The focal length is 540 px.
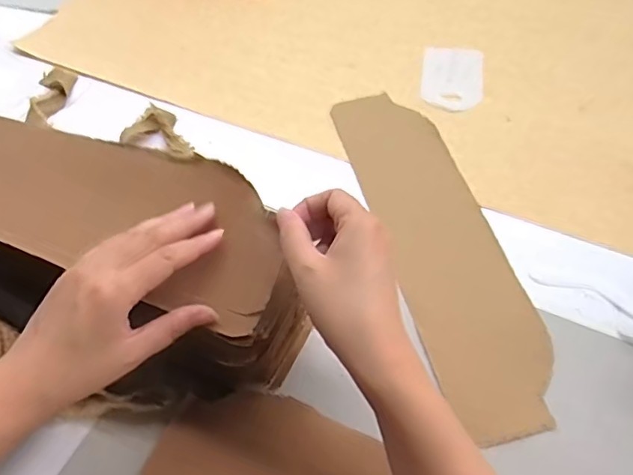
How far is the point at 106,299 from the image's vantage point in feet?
1.073

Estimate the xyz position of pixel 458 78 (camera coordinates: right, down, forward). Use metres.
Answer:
(0.173, -0.194, 0.654)

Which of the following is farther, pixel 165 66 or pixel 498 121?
pixel 165 66

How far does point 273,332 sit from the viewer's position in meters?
0.392

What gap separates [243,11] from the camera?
77.2 cm

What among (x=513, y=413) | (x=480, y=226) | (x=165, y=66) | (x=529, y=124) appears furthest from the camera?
(x=165, y=66)

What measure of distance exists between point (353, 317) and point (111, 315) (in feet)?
0.486

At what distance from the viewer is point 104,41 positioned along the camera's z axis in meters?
0.767

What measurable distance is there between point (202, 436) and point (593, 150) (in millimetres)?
474

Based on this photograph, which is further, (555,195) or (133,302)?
(555,195)

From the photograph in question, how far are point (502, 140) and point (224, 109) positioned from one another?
13.11 inches

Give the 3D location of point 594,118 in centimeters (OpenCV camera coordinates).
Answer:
(30.2, -12.9, 58.3)

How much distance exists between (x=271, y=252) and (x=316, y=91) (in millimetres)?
354

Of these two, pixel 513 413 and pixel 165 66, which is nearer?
pixel 513 413

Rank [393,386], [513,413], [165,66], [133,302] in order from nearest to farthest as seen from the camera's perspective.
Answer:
[393,386] → [133,302] → [513,413] → [165,66]

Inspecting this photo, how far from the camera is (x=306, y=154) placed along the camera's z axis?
1.986 feet

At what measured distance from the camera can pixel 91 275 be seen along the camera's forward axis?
0.335 meters

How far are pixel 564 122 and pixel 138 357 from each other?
1.622 feet

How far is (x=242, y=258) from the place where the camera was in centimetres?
38.0

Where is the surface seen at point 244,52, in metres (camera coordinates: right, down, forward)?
(-0.097, -0.248, 0.721)

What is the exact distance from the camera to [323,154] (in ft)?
1.977

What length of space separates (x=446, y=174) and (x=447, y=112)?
0.095 meters

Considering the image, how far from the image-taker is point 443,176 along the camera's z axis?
22.52 inches
